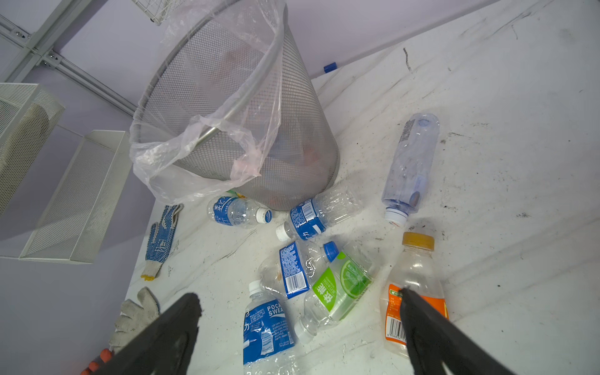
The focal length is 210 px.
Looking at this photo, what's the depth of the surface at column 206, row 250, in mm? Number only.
535

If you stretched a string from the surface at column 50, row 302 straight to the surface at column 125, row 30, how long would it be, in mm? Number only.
656

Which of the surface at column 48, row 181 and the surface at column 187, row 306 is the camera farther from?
surface at column 48, row 181

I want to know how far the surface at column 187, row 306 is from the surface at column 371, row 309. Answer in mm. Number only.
321

